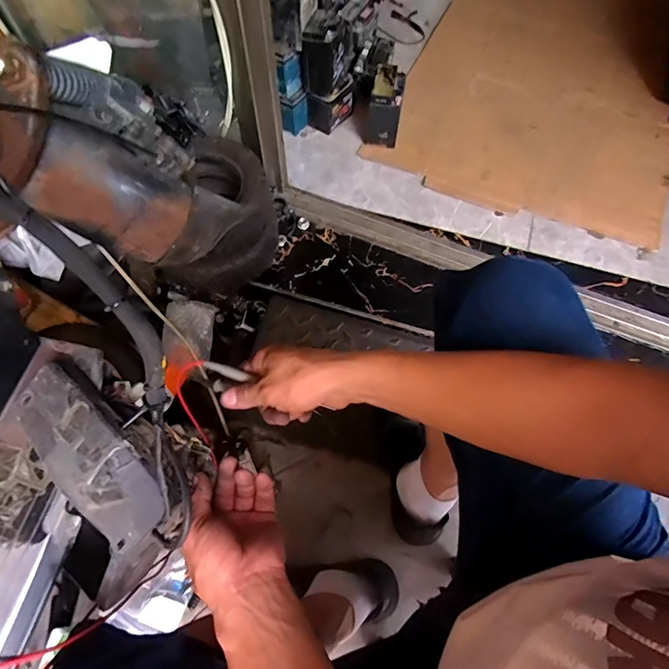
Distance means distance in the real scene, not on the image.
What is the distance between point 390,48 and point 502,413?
1153 mm

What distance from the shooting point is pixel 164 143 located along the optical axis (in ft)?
1.49

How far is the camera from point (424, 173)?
1.08m

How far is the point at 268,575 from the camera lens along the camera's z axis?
38.3 centimetres

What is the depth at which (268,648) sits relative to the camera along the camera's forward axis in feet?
1.13

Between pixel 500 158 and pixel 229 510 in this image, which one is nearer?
pixel 229 510

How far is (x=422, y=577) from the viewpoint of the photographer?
2.417 feet

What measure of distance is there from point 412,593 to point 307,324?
50.4 centimetres

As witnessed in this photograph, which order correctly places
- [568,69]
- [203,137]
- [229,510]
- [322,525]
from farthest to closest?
[568,69]
[203,137]
[322,525]
[229,510]

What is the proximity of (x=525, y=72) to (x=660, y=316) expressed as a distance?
798mm

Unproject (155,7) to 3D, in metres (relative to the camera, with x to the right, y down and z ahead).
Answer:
(-0.462, -0.844, 1.133)

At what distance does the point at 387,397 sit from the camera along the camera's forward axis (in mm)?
397

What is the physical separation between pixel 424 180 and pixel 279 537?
878 mm

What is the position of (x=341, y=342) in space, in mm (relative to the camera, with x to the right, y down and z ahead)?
(13, 16, 852)

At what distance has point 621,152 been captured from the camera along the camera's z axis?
111.8 cm

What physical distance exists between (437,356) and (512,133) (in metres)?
1.02

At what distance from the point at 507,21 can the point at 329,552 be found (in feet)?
5.11

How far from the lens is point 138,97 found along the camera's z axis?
18.61 inches

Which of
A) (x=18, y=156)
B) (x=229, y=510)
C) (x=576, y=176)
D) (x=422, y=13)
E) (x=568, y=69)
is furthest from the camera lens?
(x=422, y=13)

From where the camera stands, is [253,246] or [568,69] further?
[568,69]

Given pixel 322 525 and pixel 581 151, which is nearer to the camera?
pixel 322 525

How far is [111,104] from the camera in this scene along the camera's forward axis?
16.59 inches

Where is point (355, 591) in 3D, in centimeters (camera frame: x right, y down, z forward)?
(3.0, 36.8, 62.8)
